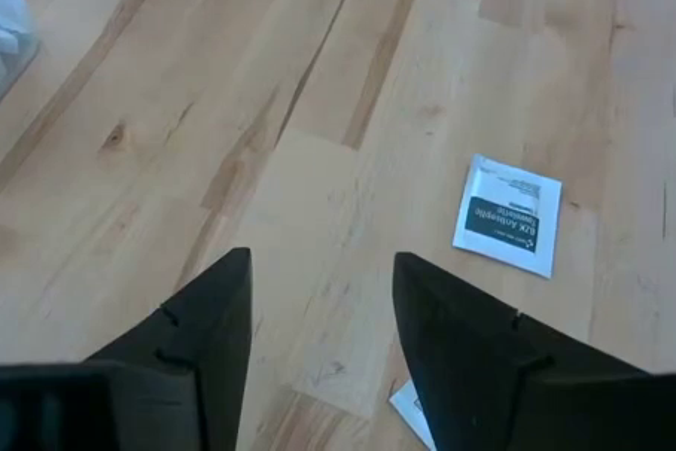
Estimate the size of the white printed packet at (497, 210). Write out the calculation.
True size ≈ 5.0 cm
Endpoints: (462, 199), (555, 230)
Size in the image = sqrt((555 - 462)^2 + (230 - 199)^2) = 98 px
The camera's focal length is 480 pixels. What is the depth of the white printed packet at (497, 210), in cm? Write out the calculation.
Distance from the camera = focal length * true size / size in the image = 480 * 5.0 / 98 = 24.5 cm
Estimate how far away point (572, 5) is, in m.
0.332
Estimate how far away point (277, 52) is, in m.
0.299
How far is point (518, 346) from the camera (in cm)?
6.5
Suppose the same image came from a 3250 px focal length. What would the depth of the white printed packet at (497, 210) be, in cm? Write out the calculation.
Distance from the camera = focal length * true size / size in the image = 3250 * 5.0 / 98 = 165.8 cm
